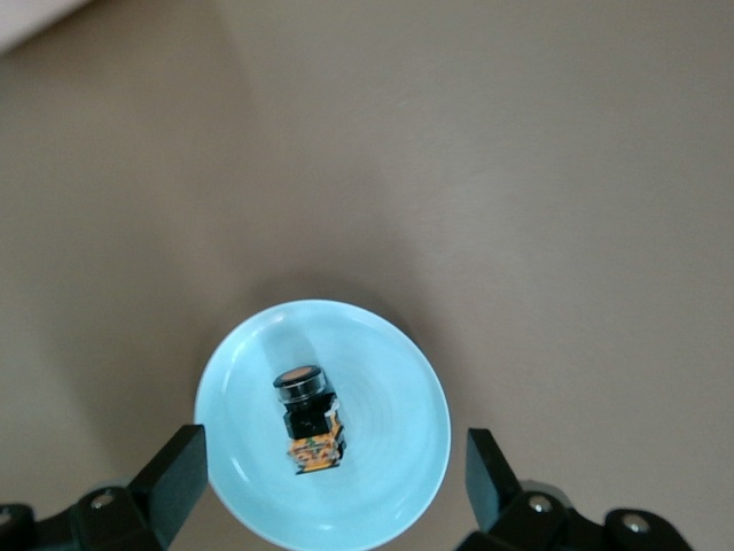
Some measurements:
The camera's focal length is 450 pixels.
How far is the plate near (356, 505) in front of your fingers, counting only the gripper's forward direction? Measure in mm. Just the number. 149
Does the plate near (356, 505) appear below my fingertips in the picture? yes
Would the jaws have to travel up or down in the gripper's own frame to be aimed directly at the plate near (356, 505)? down
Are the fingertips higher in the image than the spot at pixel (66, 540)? yes
